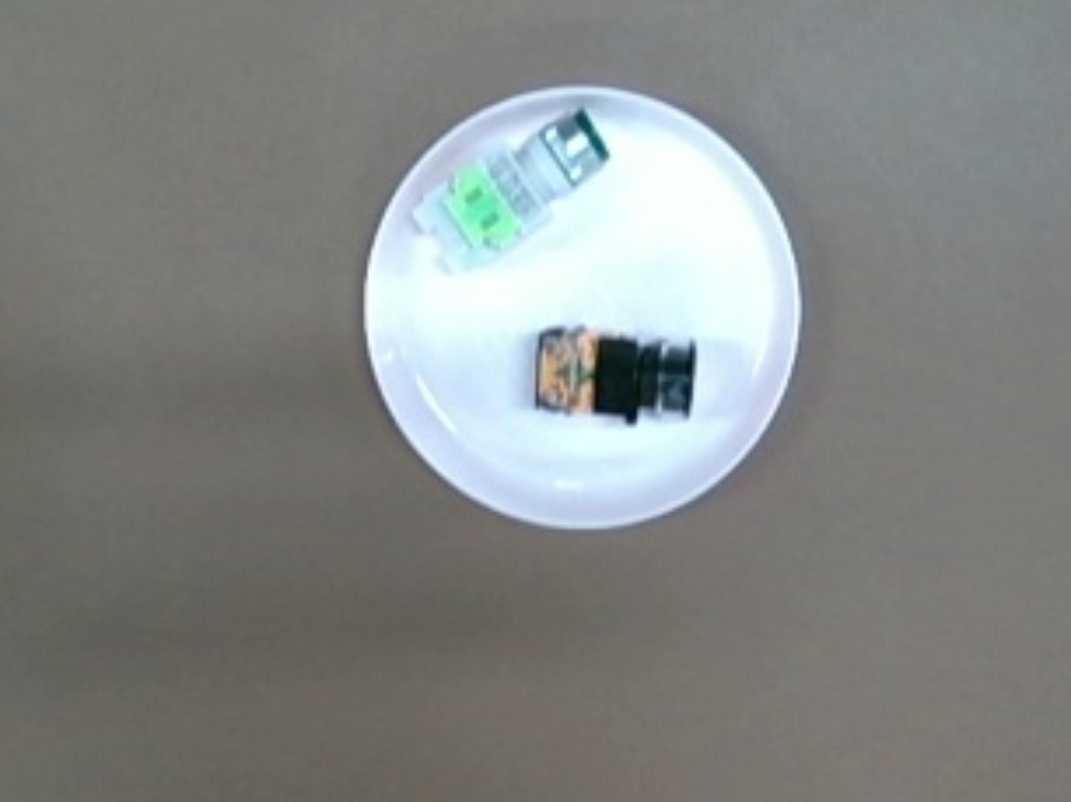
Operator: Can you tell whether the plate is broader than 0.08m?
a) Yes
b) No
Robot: a
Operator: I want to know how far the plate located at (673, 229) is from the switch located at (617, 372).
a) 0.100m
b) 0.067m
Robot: b
